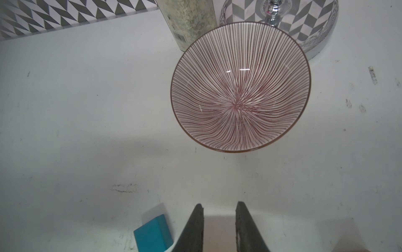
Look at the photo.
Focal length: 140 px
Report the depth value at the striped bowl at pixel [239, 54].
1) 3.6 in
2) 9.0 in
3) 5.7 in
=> 3)
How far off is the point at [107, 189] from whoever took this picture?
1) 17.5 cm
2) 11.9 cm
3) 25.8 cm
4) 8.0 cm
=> 1)
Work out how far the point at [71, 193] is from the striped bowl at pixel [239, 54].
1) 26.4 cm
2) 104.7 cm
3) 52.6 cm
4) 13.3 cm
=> 1)
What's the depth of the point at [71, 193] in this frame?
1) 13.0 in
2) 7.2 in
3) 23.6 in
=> 2)
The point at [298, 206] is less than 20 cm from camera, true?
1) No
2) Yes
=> 2)
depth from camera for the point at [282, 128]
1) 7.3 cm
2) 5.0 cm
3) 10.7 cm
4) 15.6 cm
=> 3)
